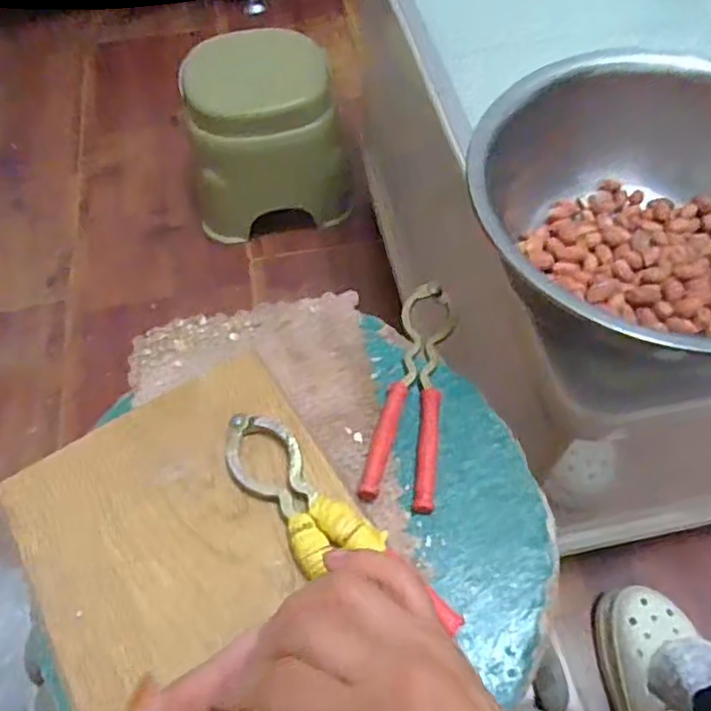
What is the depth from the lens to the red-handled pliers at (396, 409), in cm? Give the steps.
Opposite edges: (424, 284), (376, 499)
Actual size parallel to the image plane ≈ 13.6 cm
Apparent size = sqrt((424 - 376)^2 + (499 - 284)^2) = 220 px
Focal length ≈ 620 px
Depth = focal length * actual size / apparent size = 620 * 13.6 / 220 = 38.3 cm
